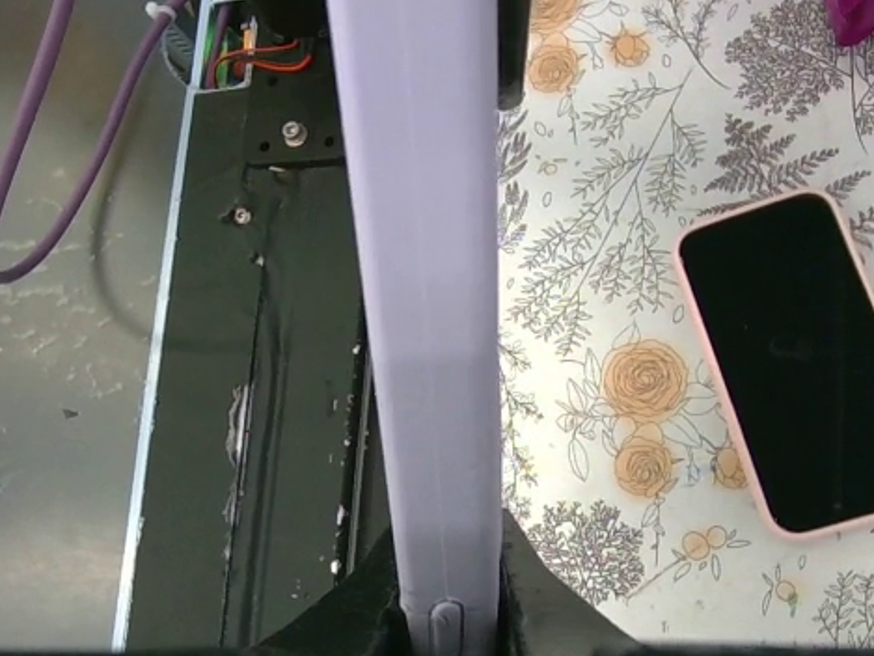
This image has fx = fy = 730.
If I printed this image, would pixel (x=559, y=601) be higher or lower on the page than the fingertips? lower
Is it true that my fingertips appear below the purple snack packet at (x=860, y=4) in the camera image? yes
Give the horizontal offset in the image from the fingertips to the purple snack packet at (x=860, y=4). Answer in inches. 6.9 in to the right
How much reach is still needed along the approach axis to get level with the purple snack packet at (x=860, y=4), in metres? 0.260 m
